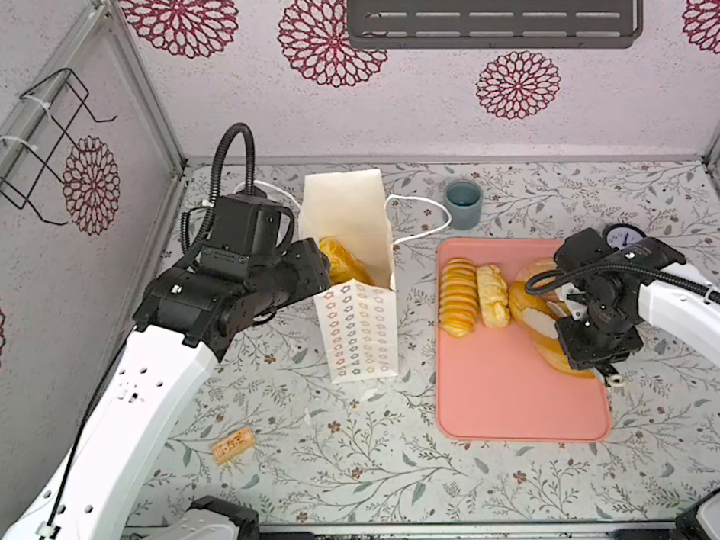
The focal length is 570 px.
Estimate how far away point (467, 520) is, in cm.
79.4
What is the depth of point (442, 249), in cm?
108.7
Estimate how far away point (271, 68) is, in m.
1.104
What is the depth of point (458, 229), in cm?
111.4
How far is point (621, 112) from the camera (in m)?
1.206
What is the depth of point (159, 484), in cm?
82.0
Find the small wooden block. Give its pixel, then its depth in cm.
(242, 440), 84.6 cm
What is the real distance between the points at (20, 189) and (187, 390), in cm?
47.4
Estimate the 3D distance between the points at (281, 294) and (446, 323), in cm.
39.8
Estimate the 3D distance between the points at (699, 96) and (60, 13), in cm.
117.4
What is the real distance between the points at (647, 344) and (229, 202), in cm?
74.3
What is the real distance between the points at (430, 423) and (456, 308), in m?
0.192
